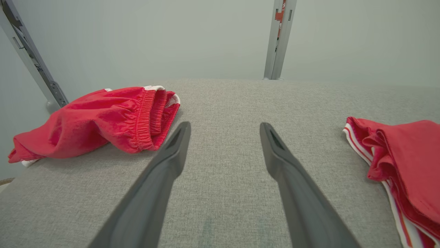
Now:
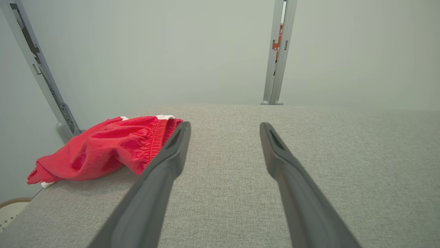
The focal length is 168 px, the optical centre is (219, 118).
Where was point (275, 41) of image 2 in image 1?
[278, 10]
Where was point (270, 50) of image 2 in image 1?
[272, 20]
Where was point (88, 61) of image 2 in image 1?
[75, 35]
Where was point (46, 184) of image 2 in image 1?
[27, 162]
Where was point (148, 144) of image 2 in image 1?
[134, 117]
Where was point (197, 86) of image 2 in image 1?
[193, 61]
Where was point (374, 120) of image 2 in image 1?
[383, 95]
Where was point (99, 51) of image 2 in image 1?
[85, 23]
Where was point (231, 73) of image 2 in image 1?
[229, 47]
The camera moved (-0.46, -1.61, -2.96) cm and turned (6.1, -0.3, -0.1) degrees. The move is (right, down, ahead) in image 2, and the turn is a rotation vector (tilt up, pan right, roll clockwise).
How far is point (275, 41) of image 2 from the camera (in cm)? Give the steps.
Same point in image 1: (278, 10)
Lens distortion: small
Corrected for the turn = (278, 10) rotated by (-6.1, 0.3, 0.1) degrees = (276, 34)
Parallax in y = 34 − 41 = -7 px, too small to triangulate
Estimated depth ≈ 65.9 cm
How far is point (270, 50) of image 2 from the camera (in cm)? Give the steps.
Same point in image 1: (272, 20)
Lens distortion: small
Corrected for the turn = (272, 20) rotated by (-6.1, 0.3, 0.1) degrees = (270, 43)
Parallax in y = 43 − 50 = -7 px, too small to triangulate
Estimated depth ≈ 67.5 cm
